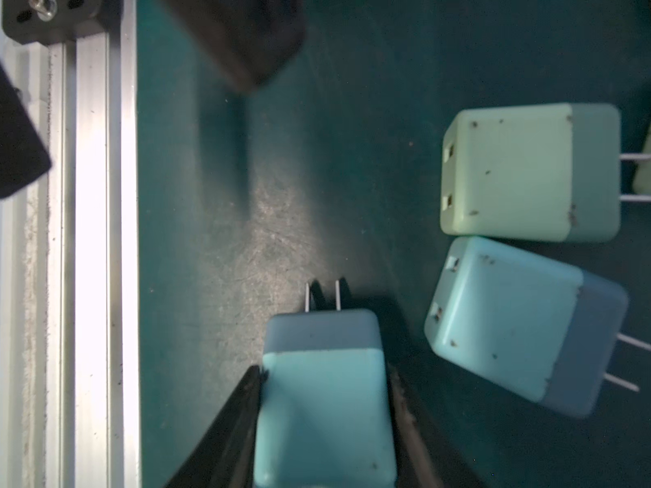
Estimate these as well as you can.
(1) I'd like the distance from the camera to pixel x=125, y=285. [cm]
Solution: Around 13.8 cm
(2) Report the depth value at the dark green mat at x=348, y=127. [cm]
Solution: Around 12.3 cm
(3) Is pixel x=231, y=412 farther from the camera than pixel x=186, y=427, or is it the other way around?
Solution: Pixel x=186, y=427
